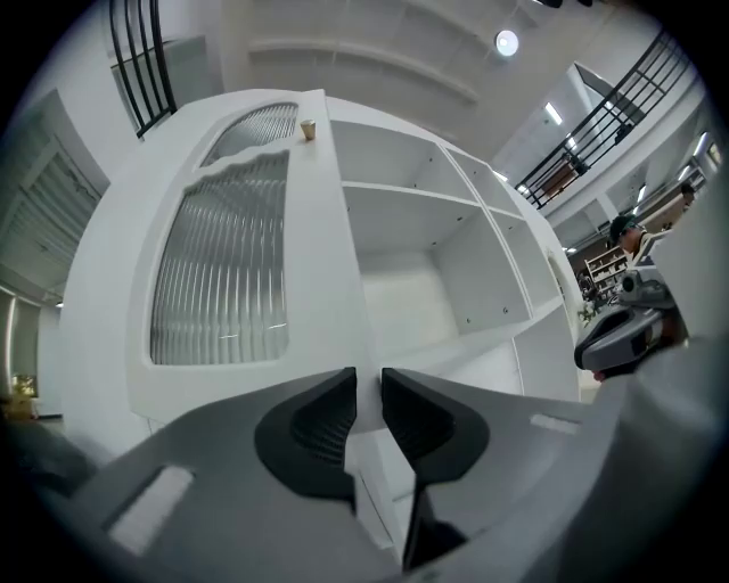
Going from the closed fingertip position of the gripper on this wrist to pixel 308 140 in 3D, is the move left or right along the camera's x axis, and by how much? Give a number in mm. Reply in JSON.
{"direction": "left", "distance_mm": 78}

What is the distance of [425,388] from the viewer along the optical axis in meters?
0.067

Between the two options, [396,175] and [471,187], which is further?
[396,175]

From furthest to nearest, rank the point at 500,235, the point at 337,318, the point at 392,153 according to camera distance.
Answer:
the point at 392,153, the point at 500,235, the point at 337,318

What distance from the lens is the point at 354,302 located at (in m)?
0.125

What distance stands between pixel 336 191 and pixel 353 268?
7.7 centimetres

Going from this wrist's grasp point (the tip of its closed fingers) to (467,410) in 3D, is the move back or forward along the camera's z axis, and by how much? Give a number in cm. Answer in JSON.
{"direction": "back", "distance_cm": 6.4}

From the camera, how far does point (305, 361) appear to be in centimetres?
11.0

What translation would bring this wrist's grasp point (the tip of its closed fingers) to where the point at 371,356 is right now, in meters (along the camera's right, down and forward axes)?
(-0.004, -0.005, 0.006)

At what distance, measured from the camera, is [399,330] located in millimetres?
458

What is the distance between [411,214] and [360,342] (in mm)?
348

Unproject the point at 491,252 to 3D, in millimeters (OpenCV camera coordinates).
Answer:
(317, -94, 374)

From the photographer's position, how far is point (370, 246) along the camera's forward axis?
0.477 m

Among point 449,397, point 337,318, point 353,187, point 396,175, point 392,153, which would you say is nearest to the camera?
point 449,397

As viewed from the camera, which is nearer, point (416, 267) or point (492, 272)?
point (492, 272)

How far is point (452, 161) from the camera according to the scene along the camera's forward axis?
44.0 centimetres

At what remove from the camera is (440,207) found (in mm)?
365

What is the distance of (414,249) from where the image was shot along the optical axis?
1.797 ft

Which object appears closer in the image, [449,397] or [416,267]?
[449,397]

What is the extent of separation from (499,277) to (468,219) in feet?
0.592

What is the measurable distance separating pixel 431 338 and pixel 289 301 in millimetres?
451

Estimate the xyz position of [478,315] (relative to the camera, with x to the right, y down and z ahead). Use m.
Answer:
(0.319, 0.076, 0.433)

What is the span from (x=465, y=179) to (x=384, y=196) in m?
0.312

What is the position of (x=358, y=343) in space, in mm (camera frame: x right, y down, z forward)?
(-6, 38, 118)

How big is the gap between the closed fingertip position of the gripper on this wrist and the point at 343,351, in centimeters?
2.7

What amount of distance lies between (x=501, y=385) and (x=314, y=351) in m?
0.735

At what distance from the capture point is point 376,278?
490 millimetres
